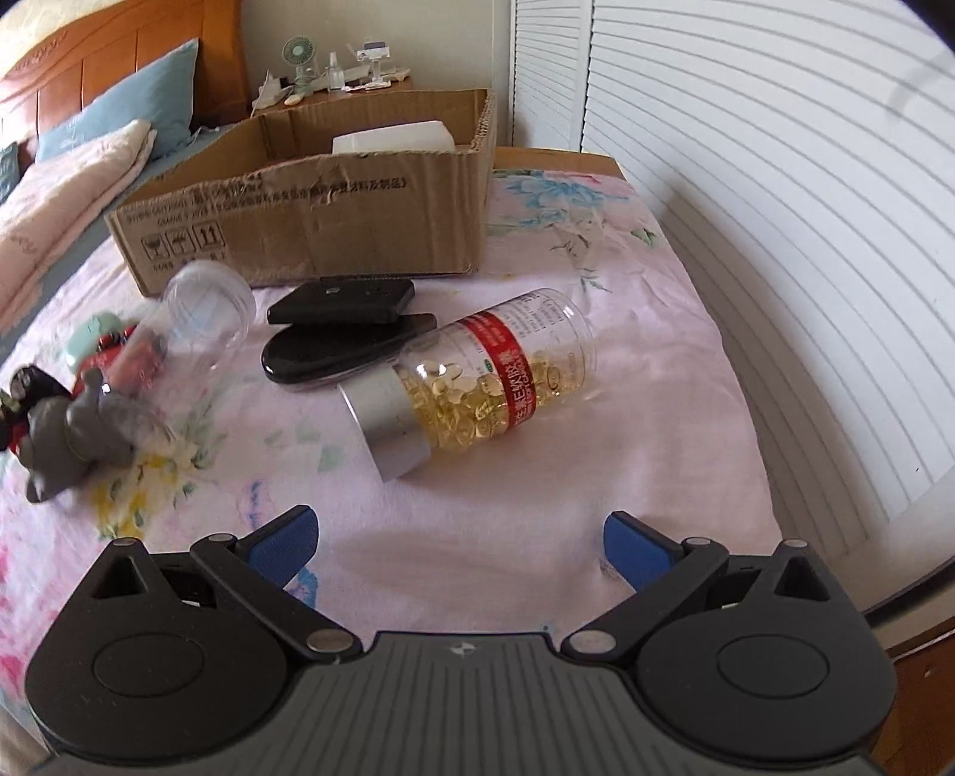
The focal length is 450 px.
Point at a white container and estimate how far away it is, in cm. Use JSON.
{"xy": [425, 135], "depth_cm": 26.9}
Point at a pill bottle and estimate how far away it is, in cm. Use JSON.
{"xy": [476, 378], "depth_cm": 14.8}
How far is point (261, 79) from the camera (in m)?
1.029
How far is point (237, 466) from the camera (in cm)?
17.6
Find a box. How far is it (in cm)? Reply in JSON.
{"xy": [267, 203], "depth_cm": 21.2}
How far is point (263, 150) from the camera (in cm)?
39.2
